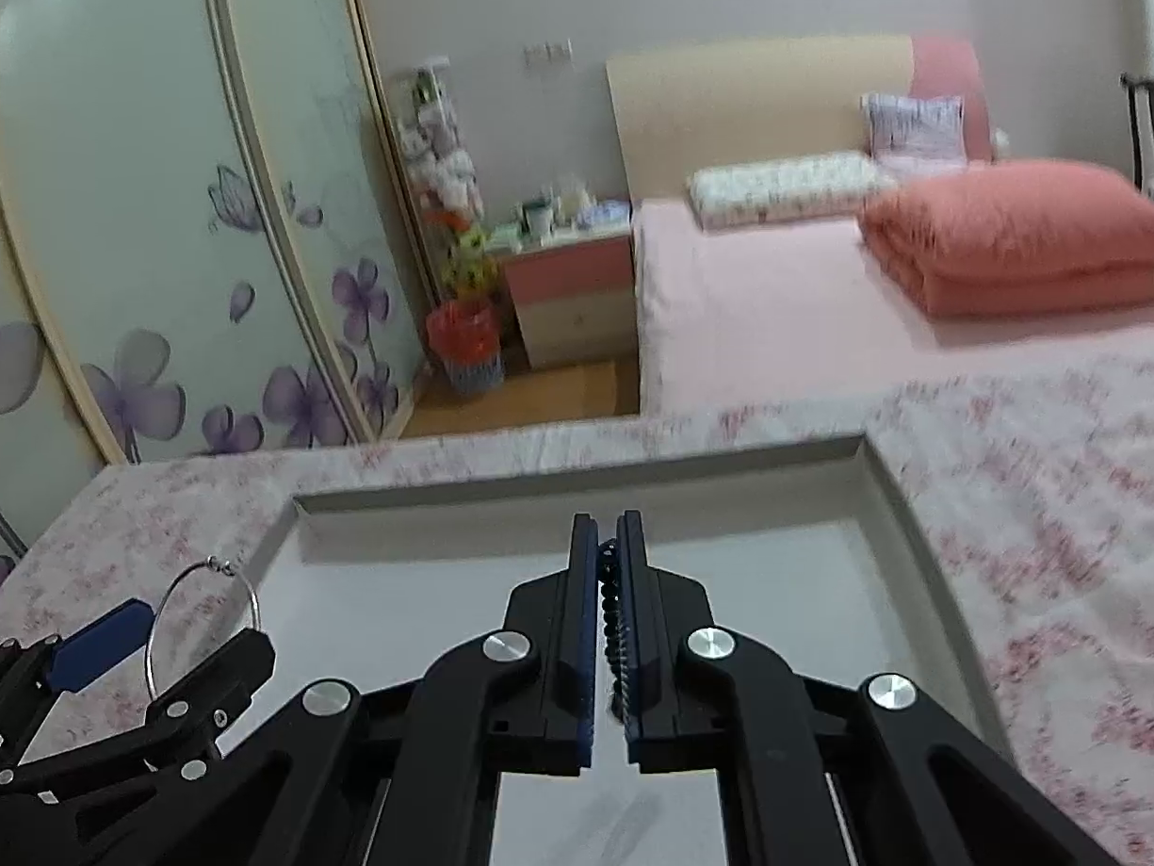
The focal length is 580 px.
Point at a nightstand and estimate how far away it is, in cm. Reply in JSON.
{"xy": [573, 281], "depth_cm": 195.4}
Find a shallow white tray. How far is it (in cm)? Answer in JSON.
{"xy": [804, 545], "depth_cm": 25.6}
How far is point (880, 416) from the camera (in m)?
0.331
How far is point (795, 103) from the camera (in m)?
1.855
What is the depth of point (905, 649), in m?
0.193
